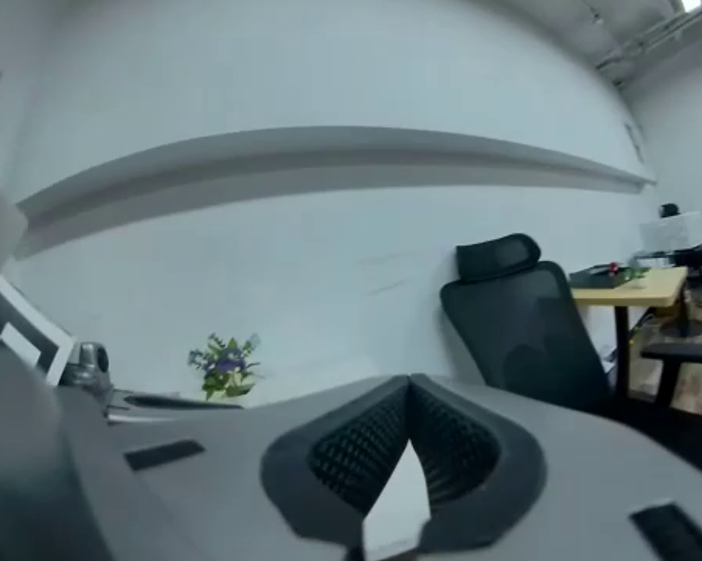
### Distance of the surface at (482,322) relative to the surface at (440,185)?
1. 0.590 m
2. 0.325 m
1. 0.590 m

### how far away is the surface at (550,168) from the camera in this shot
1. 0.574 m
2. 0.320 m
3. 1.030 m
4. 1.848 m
3. 1.030 m

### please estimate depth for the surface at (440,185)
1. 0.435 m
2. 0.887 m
2. 0.887 m

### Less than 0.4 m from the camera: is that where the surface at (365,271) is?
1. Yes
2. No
2. No

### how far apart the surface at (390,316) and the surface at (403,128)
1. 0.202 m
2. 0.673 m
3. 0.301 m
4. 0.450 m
2. 0.673 m

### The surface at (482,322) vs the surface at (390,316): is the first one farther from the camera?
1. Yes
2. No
2. No

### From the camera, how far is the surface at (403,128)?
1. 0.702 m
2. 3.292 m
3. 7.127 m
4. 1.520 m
1. 0.702 m

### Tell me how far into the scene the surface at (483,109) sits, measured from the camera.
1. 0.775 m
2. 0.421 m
1. 0.775 m

